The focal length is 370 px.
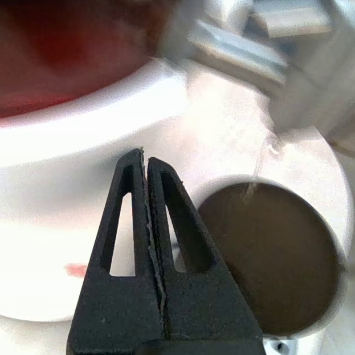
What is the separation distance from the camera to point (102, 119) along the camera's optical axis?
0.363ft

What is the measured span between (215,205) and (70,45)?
0.399ft

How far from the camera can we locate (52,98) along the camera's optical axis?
108 mm

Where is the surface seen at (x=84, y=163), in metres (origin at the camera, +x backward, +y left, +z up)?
(-0.125, 0.032, 0.005)

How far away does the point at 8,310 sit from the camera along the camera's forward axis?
27.0 centimetres

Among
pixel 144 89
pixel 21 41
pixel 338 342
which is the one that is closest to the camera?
pixel 21 41

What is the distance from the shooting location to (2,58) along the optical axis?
0.096 m

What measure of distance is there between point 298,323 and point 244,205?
0.061 meters

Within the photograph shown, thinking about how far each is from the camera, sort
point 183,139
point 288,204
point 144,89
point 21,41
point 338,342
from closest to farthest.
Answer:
1. point 21,41
2. point 144,89
3. point 288,204
4. point 183,139
5. point 338,342

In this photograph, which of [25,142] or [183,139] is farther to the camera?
[183,139]

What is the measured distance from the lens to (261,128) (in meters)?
0.445

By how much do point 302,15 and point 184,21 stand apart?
3.6 centimetres

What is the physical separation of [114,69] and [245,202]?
0.114 m

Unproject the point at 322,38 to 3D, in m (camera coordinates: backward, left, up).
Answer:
(-0.114, -0.040, 0.039)

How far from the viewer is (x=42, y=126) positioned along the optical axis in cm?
10.4

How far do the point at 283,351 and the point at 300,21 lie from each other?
234 mm

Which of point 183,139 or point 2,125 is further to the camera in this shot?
point 183,139

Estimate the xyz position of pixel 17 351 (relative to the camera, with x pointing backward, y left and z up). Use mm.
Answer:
(-274, 124, -137)

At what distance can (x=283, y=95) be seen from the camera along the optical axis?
0.135 m

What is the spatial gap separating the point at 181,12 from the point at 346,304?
1179mm

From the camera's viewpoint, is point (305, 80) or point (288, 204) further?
point (288, 204)

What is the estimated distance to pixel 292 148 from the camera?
1.430 feet

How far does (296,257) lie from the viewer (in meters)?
0.199
